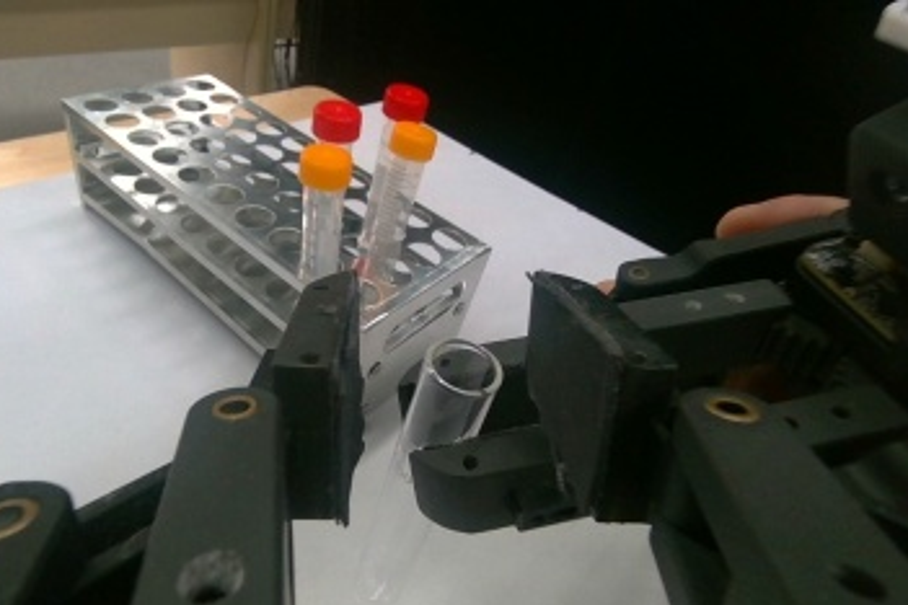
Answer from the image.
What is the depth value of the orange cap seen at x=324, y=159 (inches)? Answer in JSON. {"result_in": 8.5}
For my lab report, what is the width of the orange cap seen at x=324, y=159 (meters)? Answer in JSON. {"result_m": 0.019}
